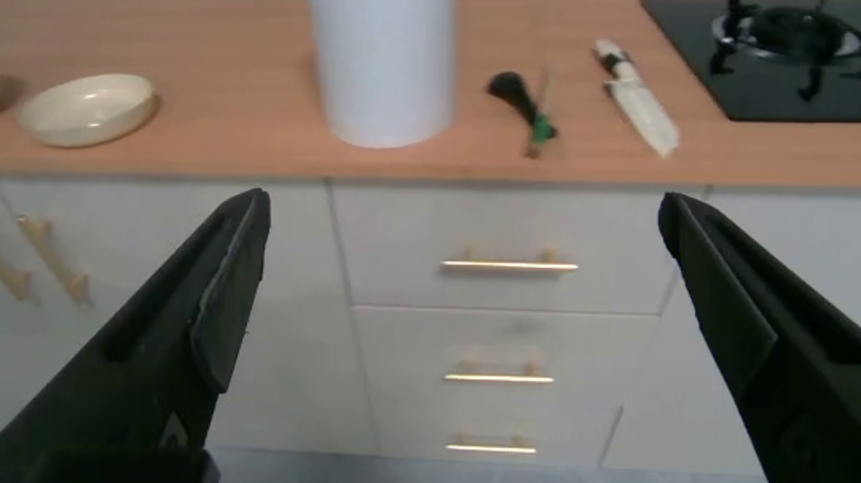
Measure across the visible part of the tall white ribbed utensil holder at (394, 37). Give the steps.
Physical span ≈ 13.0 cm
Edge pixels: (315, 42), (455, 34)
Span in the image = √((455 − 315)² + (42 − 34)²) = 140 px
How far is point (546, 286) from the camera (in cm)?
61.7
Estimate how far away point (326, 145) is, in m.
0.52
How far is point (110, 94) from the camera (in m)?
0.60
